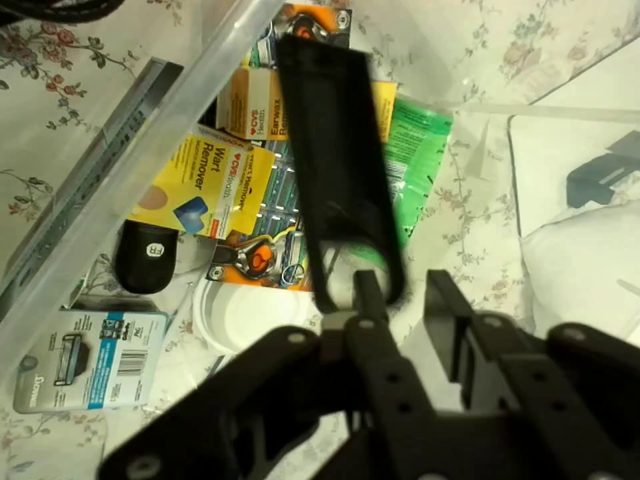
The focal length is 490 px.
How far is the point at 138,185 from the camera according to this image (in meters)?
0.155

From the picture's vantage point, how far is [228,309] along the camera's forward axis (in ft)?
1.591

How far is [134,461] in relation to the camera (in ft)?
0.268

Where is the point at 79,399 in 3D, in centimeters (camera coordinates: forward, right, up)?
(43.1, -21.3, -14.2)

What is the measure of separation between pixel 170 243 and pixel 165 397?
0.188 m

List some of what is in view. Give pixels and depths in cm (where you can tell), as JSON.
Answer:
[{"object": "clear container", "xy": [85, 236]}, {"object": "green packet", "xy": [421, 160], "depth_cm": 48.5}]

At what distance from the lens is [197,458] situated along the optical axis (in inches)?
3.28

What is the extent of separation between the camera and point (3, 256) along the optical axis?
0.387 meters

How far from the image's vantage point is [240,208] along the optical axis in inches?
16.34

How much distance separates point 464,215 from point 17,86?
1.604 feet

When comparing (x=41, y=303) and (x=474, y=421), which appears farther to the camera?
(x=41, y=303)

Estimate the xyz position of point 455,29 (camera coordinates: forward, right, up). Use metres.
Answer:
(0.492, 0.136, 0.211)

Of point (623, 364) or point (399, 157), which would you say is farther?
point (399, 157)

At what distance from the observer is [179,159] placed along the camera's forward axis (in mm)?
371

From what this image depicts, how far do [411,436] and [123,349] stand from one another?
41.0 cm

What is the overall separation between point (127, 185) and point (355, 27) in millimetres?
352

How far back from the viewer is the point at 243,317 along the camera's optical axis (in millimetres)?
497

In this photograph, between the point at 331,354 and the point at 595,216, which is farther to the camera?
the point at 595,216
